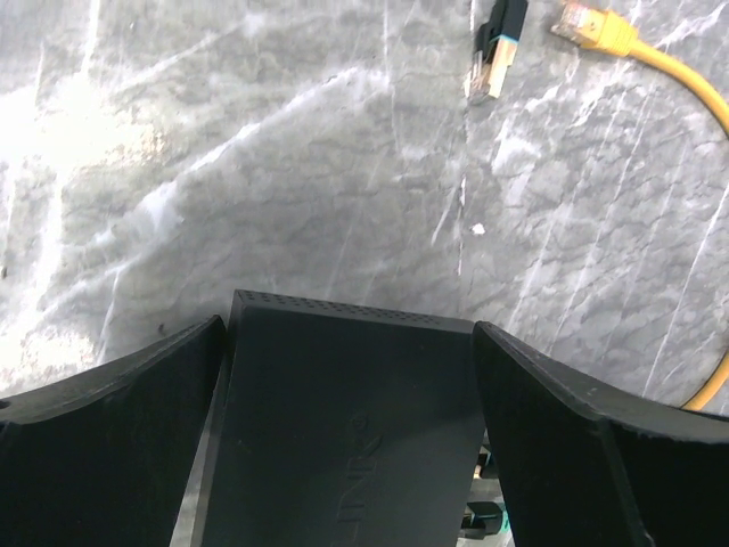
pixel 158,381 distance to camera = 105 millimetres
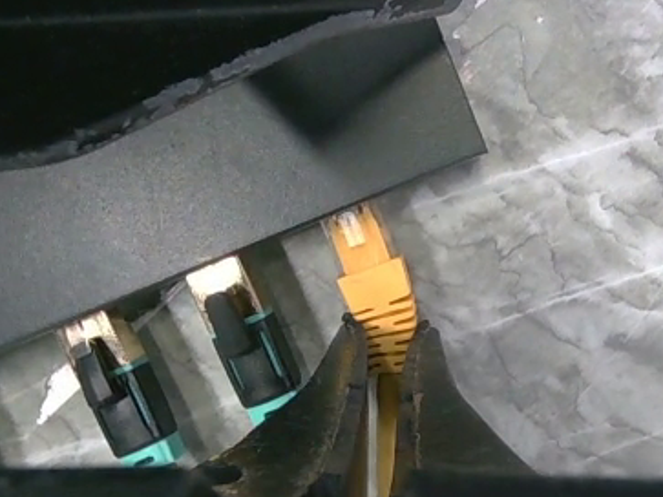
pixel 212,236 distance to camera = 133 millimetres
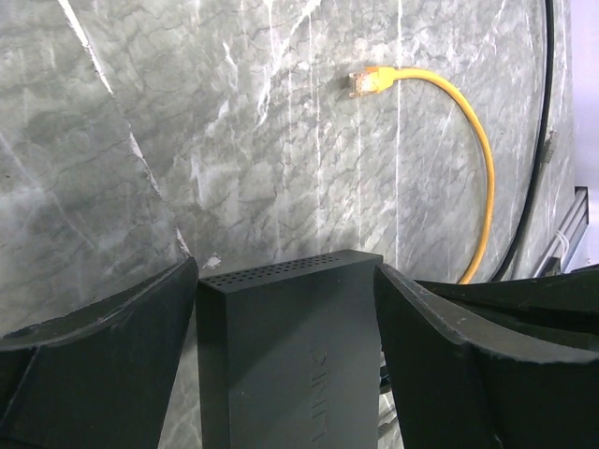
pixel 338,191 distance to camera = 210 millimetres
